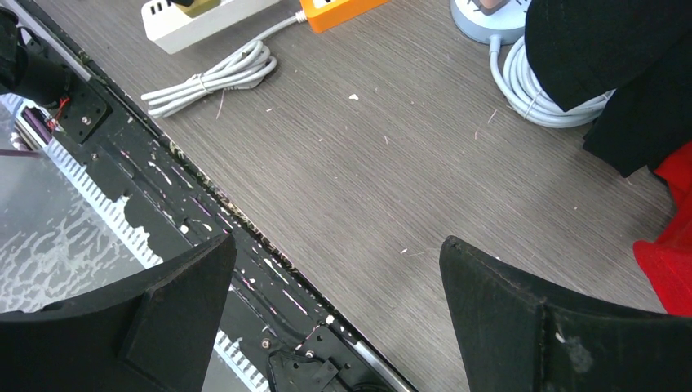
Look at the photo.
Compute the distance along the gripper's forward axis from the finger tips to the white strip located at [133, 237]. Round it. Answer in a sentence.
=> To be level with the white strip located at [133, 237], the gripper must still advance 7 inches.
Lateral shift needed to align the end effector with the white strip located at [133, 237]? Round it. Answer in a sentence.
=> I need to move sideways to line up with the white strip located at [133, 237], and the move is 11 inches to the left.
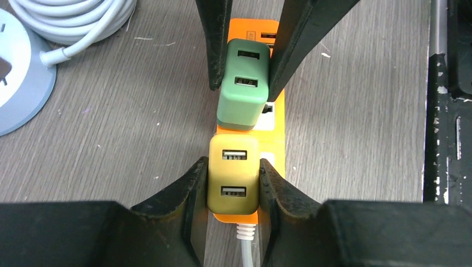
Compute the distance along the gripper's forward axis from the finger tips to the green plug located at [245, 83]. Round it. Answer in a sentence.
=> To be level with the green plug located at [245, 83], the gripper must still advance 1 inch.
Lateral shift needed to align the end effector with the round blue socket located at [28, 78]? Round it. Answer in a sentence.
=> I need to move sideways to line up with the round blue socket located at [28, 78], and the move is 6 inches to the left.
